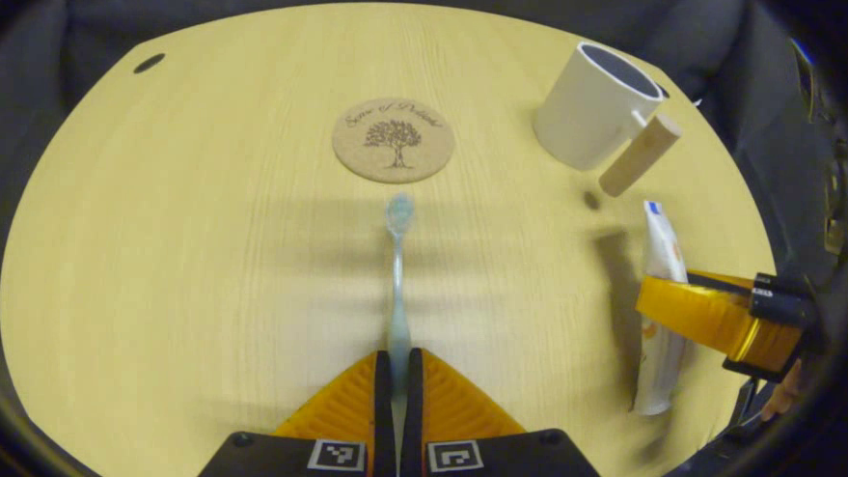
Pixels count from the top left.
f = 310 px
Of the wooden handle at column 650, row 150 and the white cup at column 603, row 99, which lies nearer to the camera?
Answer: the wooden handle
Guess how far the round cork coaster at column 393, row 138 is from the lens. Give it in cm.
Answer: around 22.8cm
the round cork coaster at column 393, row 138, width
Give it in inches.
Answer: around 3.7in
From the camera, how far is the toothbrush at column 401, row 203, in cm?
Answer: around 19.4cm
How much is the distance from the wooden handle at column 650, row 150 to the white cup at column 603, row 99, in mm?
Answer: around 57mm
